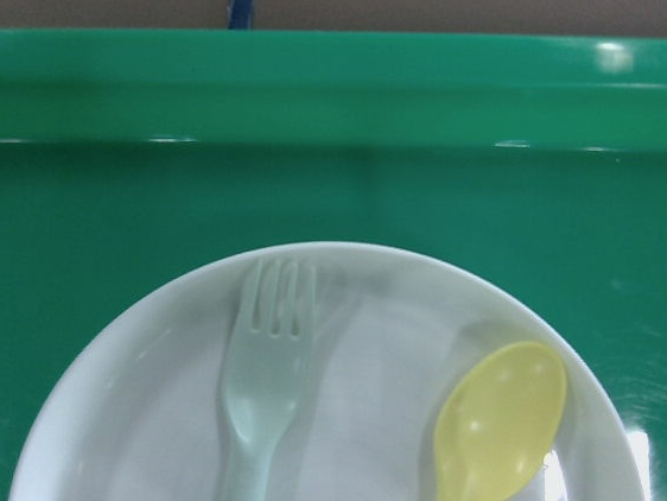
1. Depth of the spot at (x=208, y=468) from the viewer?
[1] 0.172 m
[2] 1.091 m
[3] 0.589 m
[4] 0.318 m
1
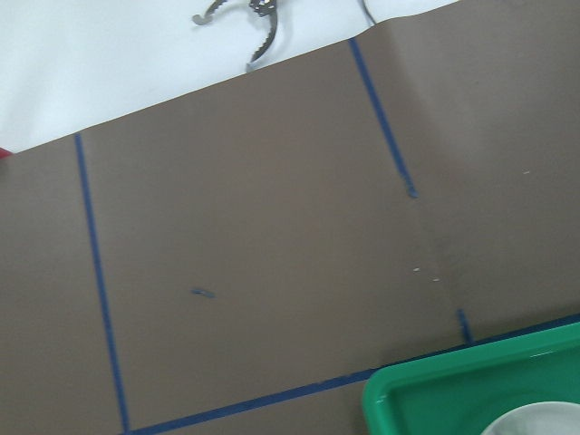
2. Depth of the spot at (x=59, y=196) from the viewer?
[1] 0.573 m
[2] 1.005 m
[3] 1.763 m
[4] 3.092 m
1
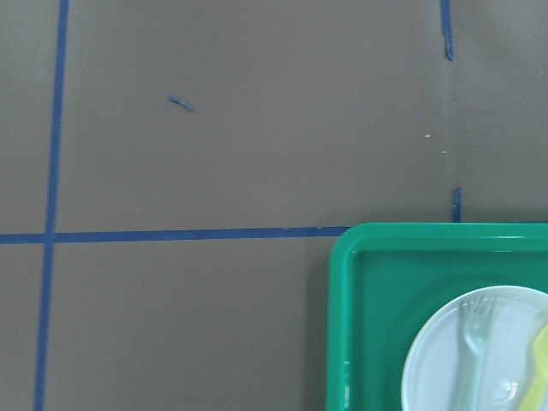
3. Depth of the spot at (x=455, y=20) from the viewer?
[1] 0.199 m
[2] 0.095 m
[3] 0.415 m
3
